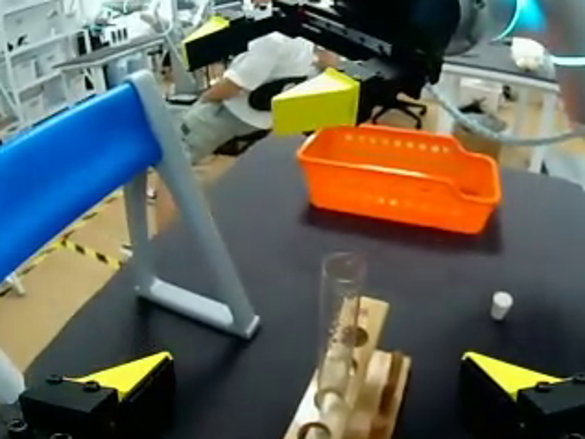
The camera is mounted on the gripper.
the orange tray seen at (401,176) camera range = 19.8 inches
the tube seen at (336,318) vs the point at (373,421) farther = the point at (373,421)
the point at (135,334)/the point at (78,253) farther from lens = the point at (78,253)
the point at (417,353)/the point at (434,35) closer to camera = the point at (434,35)
